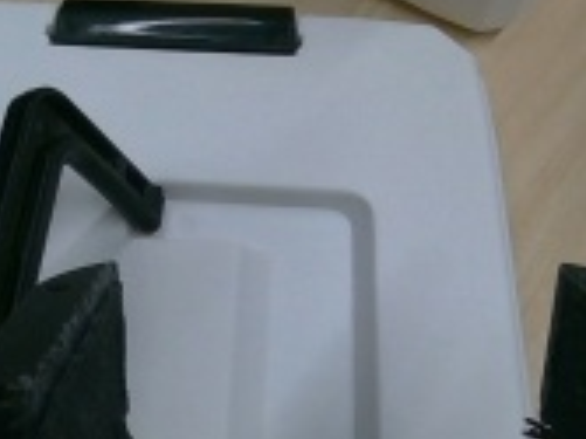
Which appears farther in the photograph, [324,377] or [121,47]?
[121,47]

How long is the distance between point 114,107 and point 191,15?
35 millimetres

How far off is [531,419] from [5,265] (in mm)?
112

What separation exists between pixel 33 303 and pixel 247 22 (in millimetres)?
140

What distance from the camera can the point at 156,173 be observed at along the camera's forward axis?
0.190 meters

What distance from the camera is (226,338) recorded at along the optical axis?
0.171 meters

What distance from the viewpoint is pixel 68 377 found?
7.9 cm

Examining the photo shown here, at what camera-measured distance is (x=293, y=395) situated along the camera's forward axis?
0.545 ft

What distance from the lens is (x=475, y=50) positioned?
0.844 feet

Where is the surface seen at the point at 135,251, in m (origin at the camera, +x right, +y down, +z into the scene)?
(-0.038, 0.008, 0.181)

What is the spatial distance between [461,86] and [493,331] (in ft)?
0.236

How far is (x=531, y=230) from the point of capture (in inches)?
8.73

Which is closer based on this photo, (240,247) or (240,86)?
(240,247)

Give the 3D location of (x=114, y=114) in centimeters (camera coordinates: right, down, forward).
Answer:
(-4.7, -2.7, 19.9)

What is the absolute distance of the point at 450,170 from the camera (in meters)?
0.196

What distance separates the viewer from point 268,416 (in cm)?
16.3

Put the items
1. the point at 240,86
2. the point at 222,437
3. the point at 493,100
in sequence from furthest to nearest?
the point at 493,100, the point at 240,86, the point at 222,437

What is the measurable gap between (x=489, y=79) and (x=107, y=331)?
0.189m

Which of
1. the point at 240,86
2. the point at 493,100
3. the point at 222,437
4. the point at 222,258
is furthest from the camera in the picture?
the point at 493,100

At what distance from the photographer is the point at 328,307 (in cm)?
17.8

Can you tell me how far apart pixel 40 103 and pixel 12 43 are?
0.072m

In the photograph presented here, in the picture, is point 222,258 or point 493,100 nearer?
point 222,258

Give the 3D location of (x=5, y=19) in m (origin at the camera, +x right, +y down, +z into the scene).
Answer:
(-0.081, -0.056, 0.215)
